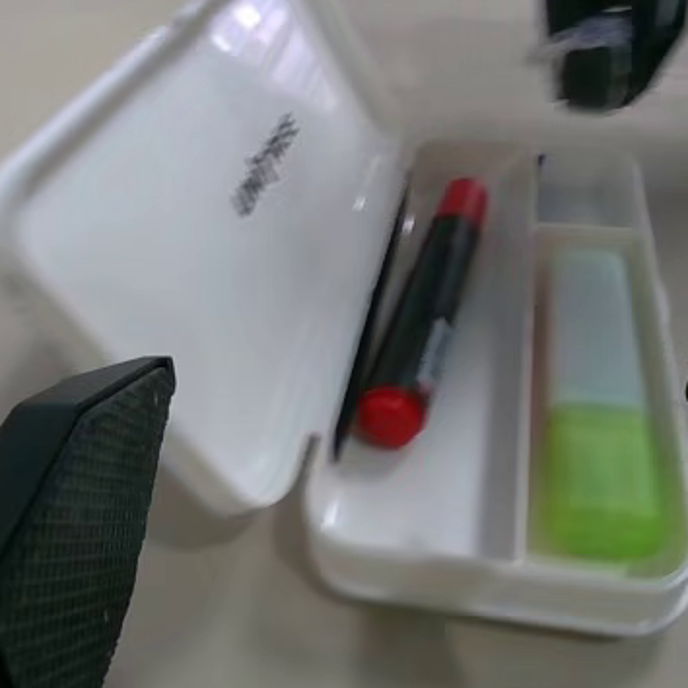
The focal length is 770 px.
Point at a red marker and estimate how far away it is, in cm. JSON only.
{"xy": [407, 374], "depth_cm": 20.1}
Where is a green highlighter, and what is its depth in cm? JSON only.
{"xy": [601, 471], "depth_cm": 17.6}
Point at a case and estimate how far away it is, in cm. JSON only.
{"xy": [216, 214], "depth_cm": 18.8}
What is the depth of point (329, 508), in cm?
18.2
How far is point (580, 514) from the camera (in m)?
0.168
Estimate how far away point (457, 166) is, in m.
0.297
